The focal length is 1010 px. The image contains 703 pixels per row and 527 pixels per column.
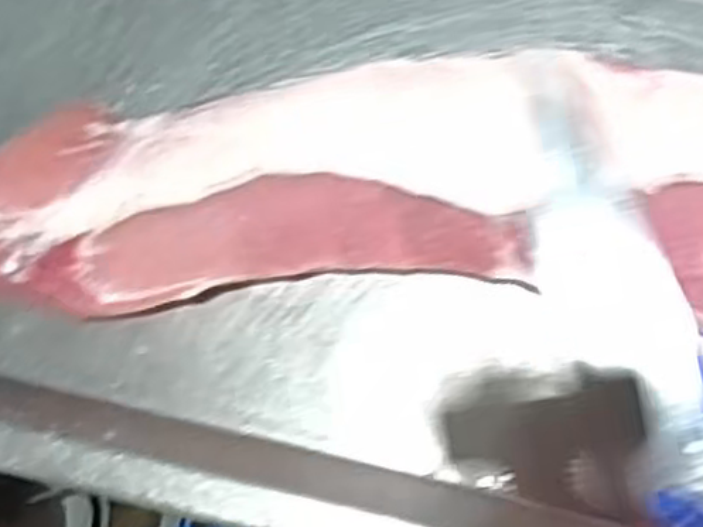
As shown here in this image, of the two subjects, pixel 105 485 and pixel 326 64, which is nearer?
pixel 105 485

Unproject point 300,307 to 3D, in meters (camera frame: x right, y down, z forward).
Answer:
(-0.029, 0.025, 0.568)

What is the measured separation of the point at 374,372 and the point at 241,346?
76 mm

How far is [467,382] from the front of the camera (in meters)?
0.546

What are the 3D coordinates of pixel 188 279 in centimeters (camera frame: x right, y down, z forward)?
(-8.7, 0.9, 54.5)

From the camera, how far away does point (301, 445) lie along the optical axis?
0.555 metres

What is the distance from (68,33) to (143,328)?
0.187 metres

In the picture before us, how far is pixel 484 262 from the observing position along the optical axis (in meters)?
0.527

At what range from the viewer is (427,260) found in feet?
1.752

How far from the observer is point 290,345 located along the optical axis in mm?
566

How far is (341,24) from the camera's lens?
0.599 meters

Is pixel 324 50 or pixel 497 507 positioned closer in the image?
pixel 497 507

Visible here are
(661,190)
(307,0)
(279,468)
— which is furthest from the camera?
(307,0)

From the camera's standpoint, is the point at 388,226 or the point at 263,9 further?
the point at 263,9

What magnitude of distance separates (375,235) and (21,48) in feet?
0.848

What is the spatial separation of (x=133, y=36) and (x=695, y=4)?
0.324 m

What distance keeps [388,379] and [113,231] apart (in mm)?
167

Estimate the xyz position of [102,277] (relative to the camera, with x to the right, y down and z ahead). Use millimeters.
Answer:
(-133, 8, 546)

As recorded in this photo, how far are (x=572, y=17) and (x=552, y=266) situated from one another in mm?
155

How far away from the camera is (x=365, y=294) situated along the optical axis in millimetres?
564

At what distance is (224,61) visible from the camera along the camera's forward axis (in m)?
0.601

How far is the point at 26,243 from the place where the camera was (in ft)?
1.767

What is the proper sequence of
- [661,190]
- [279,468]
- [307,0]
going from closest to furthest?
[661,190]
[279,468]
[307,0]
